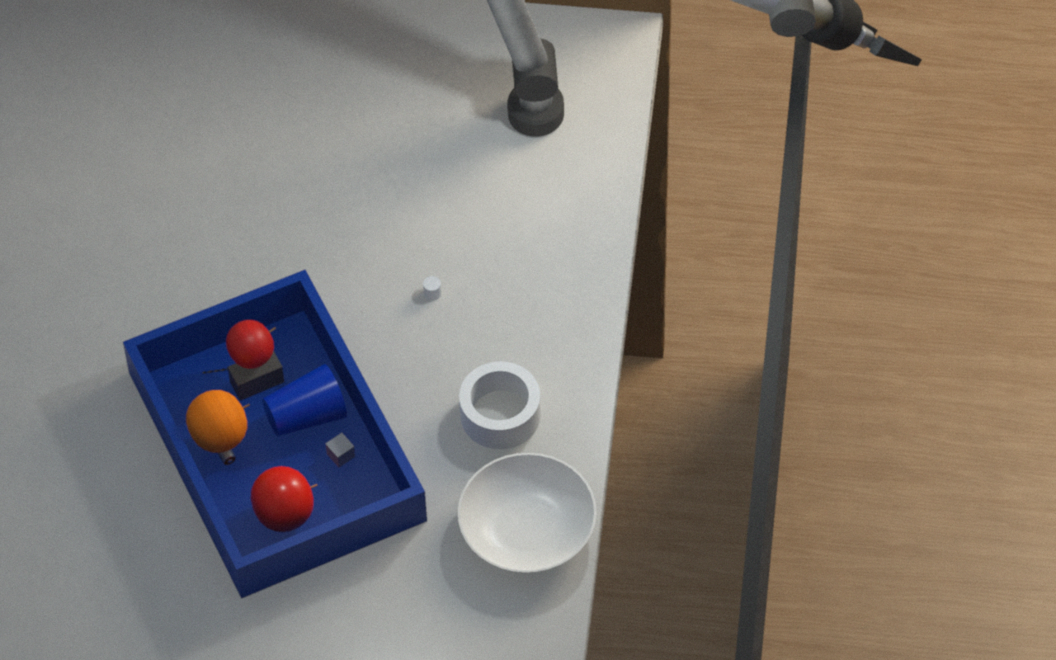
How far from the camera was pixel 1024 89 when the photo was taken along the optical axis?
250.80 inches

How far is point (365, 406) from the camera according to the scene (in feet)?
16.169

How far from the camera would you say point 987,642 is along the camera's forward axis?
19.014ft

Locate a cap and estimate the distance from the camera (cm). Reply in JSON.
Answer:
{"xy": [431, 288], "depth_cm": 507.1}

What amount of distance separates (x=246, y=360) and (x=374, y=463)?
8.36 inches

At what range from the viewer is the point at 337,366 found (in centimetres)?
500.9

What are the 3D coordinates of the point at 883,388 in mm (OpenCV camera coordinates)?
(565, 92, 6050)

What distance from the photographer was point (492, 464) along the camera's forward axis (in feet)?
16.083

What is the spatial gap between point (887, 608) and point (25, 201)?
1514 millimetres

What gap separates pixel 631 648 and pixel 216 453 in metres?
1.062

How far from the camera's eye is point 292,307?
5062mm

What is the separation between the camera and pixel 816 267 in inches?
243.31

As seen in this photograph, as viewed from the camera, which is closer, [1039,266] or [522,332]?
[522,332]

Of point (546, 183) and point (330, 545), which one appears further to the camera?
point (546, 183)

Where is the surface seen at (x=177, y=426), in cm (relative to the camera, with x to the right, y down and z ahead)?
(-45.8, 12.6, 498.4)

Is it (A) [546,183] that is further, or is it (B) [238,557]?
(A) [546,183]

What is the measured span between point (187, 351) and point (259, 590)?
0.371 metres

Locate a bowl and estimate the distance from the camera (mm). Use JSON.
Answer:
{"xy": [526, 512], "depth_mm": 4901}

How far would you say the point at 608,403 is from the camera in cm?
499.5
